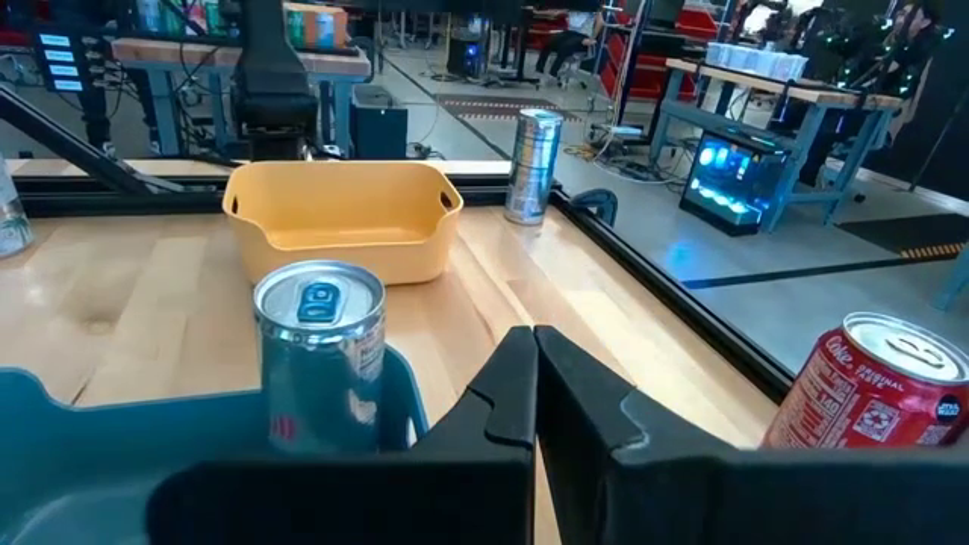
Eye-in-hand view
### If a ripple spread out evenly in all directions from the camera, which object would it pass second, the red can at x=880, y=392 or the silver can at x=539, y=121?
the silver can

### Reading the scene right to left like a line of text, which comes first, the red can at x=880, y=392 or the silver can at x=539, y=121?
the red can

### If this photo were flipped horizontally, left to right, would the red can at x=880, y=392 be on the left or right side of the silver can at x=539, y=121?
left

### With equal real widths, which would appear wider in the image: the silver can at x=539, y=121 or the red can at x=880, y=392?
the red can

